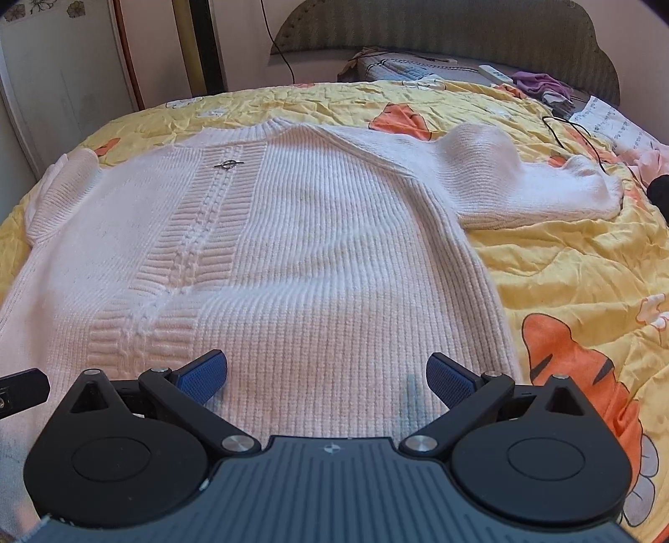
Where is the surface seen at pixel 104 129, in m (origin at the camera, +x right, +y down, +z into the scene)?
(-0.594, -0.399, 0.592)

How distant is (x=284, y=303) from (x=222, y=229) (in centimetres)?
12.2

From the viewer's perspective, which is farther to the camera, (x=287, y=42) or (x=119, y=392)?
(x=287, y=42)

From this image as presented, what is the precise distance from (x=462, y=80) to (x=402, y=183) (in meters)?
0.799

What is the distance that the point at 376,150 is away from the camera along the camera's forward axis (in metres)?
0.325

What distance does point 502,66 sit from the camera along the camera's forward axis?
3.555 feet

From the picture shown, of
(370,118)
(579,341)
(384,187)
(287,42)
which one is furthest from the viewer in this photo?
(287,42)

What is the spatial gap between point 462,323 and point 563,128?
1.860 feet

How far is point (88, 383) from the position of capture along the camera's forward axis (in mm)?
69

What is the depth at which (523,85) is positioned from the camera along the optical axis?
793 millimetres

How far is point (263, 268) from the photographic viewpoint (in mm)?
230

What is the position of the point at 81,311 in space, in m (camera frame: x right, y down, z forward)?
(-0.183, 0.023, 0.177)

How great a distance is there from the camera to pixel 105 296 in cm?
19.6

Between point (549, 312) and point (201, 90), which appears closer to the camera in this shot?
point (549, 312)

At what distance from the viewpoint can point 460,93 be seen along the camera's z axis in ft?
1.905

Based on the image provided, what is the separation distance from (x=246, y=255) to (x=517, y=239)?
0.239m

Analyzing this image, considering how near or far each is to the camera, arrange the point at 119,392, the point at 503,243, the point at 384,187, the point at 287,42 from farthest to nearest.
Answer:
1. the point at 287,42
2. the point at 384,187
3. the point at 503,243
4. the point at 119,392

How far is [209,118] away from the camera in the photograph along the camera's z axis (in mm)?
488

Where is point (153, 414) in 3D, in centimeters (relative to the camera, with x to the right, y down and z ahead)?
(-5.4, 4.2, 7.9)

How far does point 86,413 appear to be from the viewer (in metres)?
0.054

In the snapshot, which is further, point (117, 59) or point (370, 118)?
point (117, 59)

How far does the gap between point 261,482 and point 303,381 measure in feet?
0.396

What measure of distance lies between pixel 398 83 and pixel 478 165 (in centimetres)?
47.7
